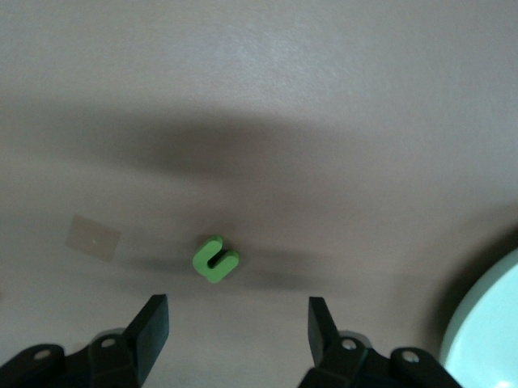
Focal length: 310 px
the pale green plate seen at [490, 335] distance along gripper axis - 1.9 inches.
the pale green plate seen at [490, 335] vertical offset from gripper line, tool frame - 1.8 inches down.
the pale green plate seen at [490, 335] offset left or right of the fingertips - 6.8 inches to the right.
